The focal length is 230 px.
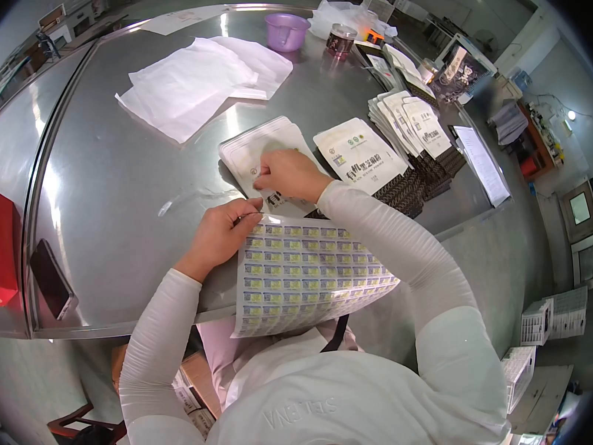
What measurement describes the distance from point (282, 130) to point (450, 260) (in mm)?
334

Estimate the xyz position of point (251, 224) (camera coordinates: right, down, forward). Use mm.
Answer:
(-63, 2, 319)

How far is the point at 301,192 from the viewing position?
0.981 feet

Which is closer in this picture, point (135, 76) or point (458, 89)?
point (135, 76)

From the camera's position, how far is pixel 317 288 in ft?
1.08

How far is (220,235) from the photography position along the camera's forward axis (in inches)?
10.88

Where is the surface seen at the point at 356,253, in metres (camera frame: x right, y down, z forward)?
(0.098, 0.049, 0.362)

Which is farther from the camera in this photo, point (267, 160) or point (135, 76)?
point (135, 76)

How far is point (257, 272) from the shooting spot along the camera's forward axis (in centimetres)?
31.5

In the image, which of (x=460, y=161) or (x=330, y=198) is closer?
(x=330, y=198)

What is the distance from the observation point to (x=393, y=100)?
47.1 cm

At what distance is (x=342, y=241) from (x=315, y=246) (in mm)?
46

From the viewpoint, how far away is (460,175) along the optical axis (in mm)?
1158

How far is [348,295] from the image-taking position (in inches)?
13.78

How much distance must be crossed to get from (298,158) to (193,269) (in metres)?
0.21

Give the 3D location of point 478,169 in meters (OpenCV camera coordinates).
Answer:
(0.625, -0.185, 0.585)

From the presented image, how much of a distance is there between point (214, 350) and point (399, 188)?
1.701ft

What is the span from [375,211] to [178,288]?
25.6 centimetres

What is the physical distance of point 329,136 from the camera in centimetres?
42.6

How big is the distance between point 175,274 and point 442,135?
0.71 meters

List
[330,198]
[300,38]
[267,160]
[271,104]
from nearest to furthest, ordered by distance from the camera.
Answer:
[330,198] < [267,160] < [271,104] < [300,38]

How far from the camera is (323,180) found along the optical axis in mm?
312

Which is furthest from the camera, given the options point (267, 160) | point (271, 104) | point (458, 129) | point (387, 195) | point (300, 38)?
point (458, 129)
